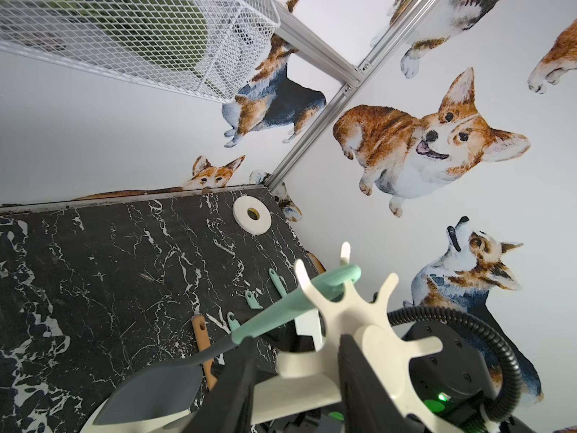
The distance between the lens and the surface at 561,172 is 44 cm.
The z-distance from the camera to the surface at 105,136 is 39 cm.
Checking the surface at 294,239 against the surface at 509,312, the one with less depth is the surface at 509,312.
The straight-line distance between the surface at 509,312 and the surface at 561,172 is 29 cm.
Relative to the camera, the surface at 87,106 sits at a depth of 34 cm.
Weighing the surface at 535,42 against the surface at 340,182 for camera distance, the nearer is the surface at 535,42.
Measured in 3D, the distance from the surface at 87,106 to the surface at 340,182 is 58 cm.
